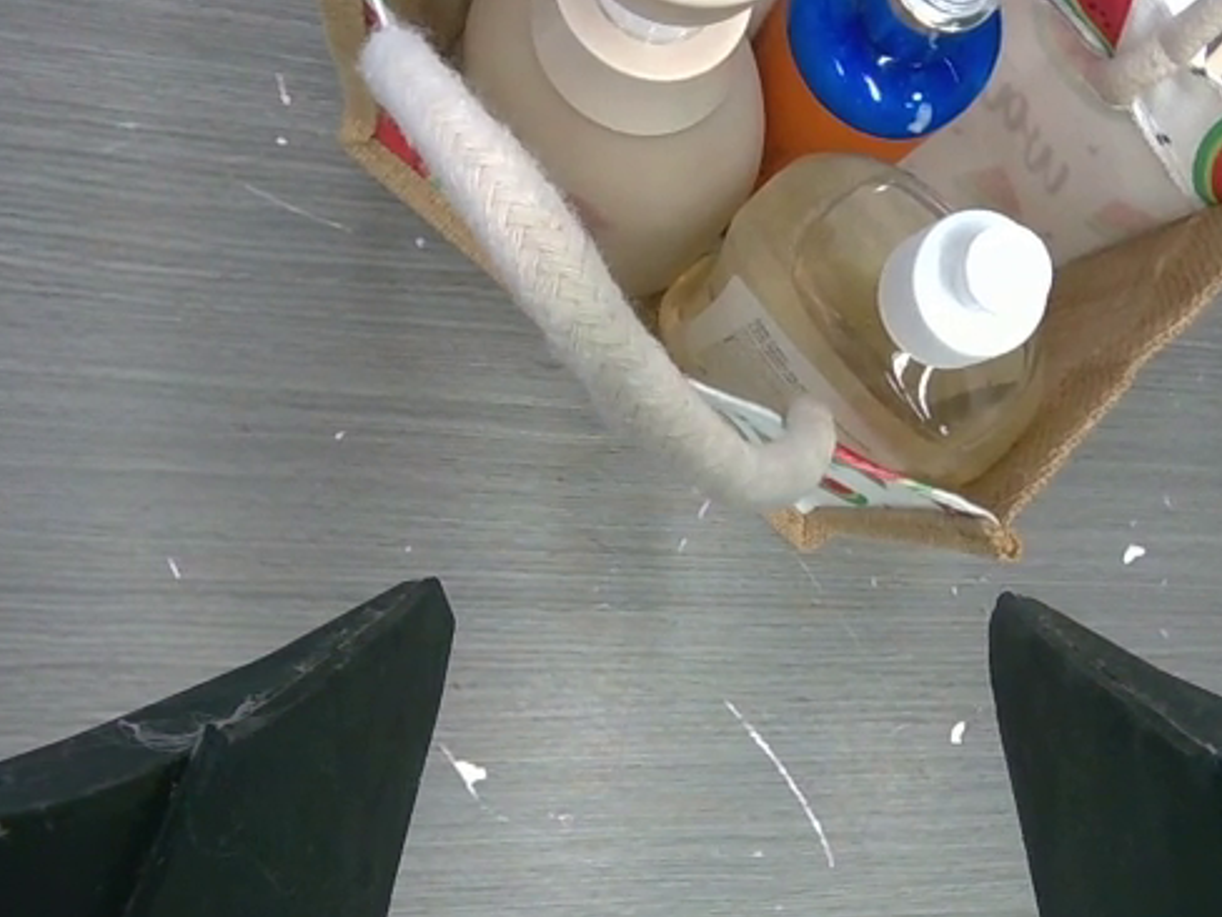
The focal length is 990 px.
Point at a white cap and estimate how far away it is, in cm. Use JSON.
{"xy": [895, 319], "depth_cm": 20.0}
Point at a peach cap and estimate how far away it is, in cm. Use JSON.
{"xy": [644, 43], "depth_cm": 19.6}
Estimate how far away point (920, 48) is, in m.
0.228
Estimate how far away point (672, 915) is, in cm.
36.7
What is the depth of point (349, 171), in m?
0.337
